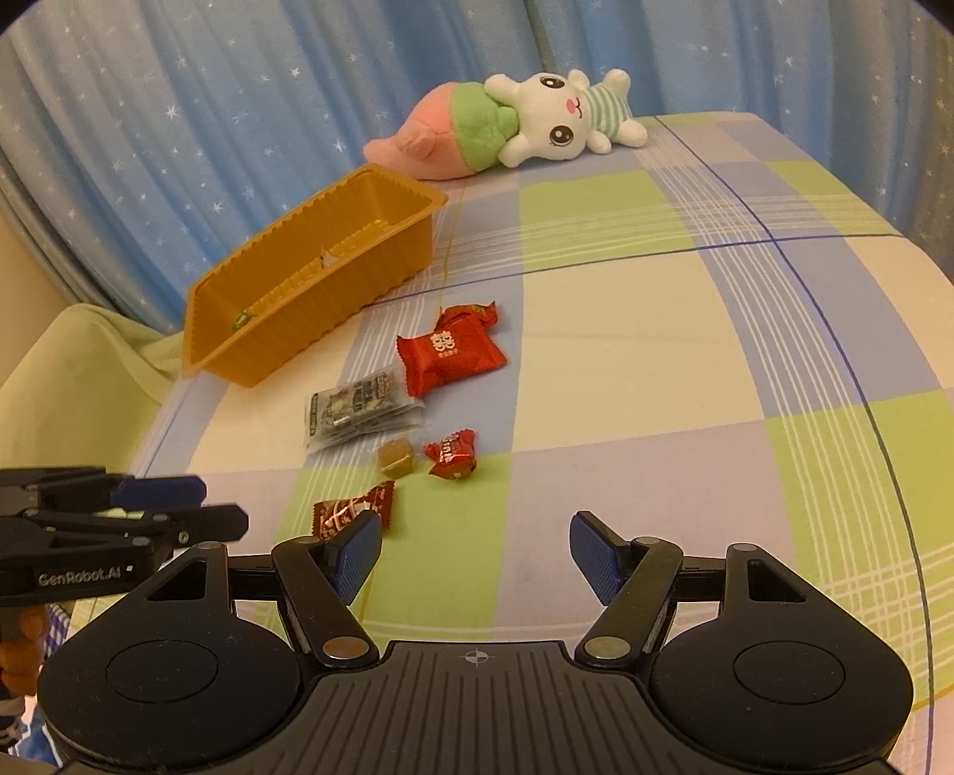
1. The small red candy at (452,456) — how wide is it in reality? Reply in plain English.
Maybe 2.4 cm.
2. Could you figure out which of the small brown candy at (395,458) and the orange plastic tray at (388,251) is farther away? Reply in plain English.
That would be the orange plastic tray.
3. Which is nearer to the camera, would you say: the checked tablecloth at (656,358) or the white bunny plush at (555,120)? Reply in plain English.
Pretty sure it's the checked tablecloth.
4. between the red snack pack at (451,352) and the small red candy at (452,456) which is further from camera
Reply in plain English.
The red snack pack lies farther out.
